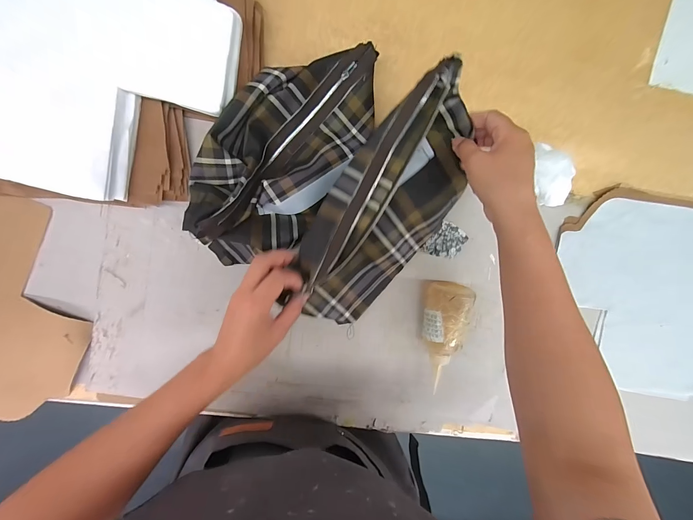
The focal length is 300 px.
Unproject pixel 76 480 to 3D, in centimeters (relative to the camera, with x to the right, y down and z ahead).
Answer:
(-22.1, 18.0, 24.3)

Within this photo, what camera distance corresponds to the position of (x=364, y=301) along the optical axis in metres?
0.432

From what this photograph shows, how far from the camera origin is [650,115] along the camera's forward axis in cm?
44.1

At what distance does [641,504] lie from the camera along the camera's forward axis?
214 millimetres

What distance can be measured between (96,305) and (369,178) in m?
0.420

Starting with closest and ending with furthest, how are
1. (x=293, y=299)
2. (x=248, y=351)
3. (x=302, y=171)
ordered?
(x=248, y=351) < (x=293, y=299) < (x=302, y=171)

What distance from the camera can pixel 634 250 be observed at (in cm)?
47.0

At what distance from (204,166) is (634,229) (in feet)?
2.073

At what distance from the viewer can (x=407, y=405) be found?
47.3 cm

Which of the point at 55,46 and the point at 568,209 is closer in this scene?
the point at 55,46

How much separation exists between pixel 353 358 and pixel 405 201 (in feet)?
0.809

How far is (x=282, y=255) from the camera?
0.340 meters

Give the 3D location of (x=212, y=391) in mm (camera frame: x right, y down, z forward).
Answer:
(-133, 130, 295)

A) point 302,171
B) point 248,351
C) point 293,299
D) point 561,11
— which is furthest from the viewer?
point 561,11

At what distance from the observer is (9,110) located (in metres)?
0.343

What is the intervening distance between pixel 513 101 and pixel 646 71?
206mm

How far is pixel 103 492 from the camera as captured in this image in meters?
0.250

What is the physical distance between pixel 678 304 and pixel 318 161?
0.601m

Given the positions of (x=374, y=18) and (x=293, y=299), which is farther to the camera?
(x=374, y=18)

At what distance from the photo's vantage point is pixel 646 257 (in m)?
0.470

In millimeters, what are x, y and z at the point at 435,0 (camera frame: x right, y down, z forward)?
(118, -342, 392)

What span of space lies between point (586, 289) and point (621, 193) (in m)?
0.156

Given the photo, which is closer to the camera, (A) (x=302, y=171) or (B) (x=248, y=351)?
(B) (x=248, y=351)
